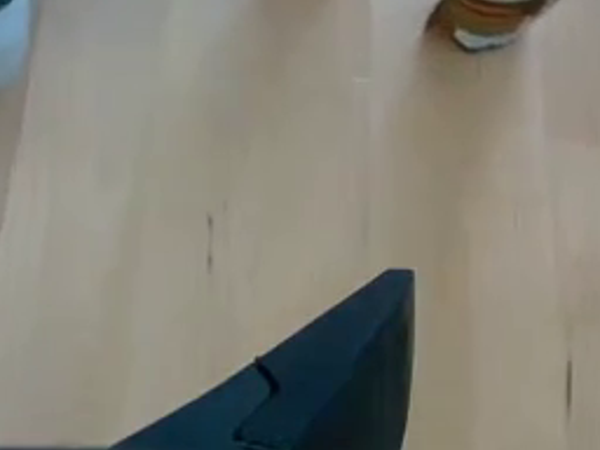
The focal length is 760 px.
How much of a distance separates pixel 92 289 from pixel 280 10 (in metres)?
0.149

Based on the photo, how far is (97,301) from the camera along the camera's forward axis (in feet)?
1.020

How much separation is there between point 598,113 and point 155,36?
22.5 centimetres

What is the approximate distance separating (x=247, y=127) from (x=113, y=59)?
61 mm

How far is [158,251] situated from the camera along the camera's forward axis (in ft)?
1.050

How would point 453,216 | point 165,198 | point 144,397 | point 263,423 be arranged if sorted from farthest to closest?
point 453,216 > point 165,198 > point 144,397 > point 263,423

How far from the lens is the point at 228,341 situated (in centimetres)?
31.6

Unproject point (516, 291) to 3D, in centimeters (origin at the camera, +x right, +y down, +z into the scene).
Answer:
(10.2, 3.2, 34.7)

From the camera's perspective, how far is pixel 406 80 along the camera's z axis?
1.198 feet

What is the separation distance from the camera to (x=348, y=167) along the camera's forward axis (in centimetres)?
34.6

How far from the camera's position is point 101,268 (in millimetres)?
314

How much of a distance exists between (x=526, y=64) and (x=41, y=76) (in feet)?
0.746

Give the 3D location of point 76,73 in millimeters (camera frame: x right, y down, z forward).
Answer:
(-89, -62, 333)

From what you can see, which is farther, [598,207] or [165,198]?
[598,207]

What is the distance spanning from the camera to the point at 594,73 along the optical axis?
39.2 cm

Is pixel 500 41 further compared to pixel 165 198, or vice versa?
pixel 500 41

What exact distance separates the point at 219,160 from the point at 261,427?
275 millimetres

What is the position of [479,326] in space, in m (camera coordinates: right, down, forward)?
(0.081, 0.046, 0.340)

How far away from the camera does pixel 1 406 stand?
29.6 centimetres

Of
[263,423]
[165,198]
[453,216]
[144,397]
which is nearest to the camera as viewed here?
[263,423]

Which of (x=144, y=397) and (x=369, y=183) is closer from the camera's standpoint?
(x=144, y=397)

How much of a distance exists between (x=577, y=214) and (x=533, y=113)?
57 millimetres

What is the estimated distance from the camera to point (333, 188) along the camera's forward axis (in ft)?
1.123
